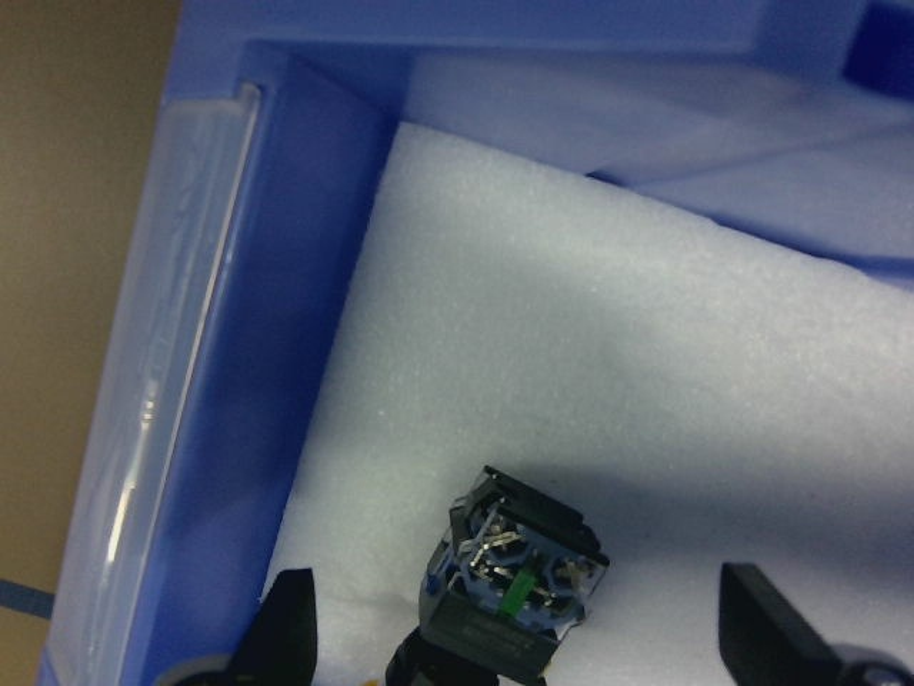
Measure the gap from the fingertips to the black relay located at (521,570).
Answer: Around 4mm, I'd say.
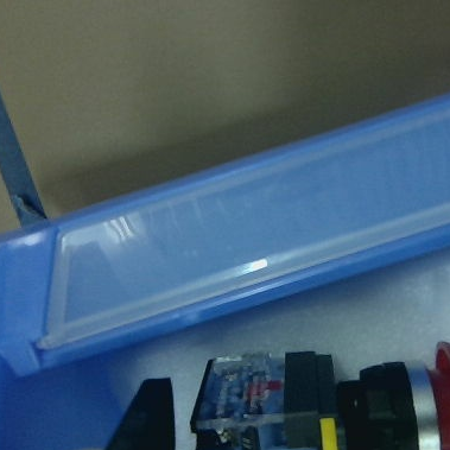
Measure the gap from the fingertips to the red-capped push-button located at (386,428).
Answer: Around 19mm, I'd say.
